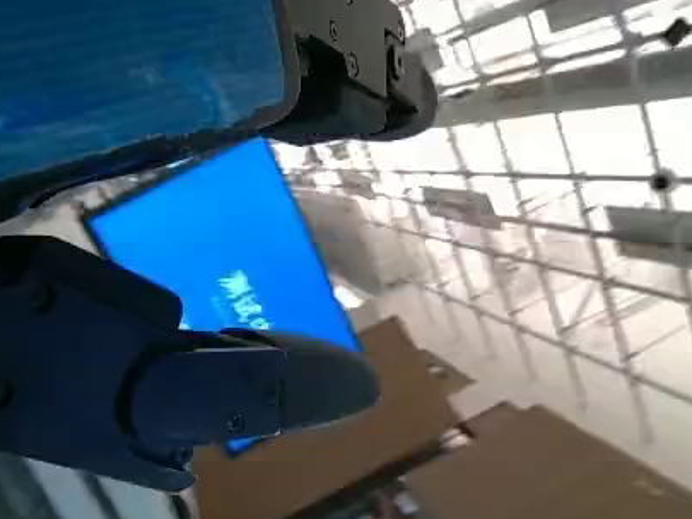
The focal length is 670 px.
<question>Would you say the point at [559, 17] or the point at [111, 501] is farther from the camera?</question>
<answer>The point at [559, 17].</answer>
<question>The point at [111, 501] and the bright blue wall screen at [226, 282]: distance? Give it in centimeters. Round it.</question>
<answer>43 centimetres.</answer>
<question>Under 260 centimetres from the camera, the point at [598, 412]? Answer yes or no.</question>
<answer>No.</answer>
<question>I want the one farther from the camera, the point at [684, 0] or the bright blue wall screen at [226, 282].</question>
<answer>The point at [684, 0].</answer>
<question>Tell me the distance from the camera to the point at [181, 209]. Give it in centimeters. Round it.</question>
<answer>115 centimetres.</answer>
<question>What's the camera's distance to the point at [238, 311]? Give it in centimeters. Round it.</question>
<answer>124 centimetres.</answer>
